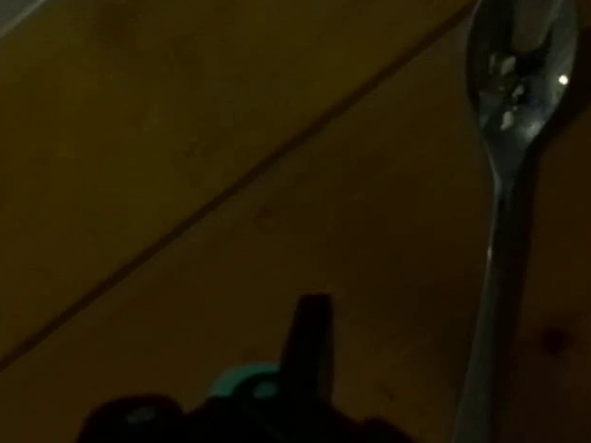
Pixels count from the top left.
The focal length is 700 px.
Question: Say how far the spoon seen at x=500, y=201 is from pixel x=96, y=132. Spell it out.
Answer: five inches

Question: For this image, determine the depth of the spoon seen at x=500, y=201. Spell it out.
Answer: nine inches

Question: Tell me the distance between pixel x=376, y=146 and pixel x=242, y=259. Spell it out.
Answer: two inches

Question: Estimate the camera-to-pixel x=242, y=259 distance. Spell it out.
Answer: nine inches

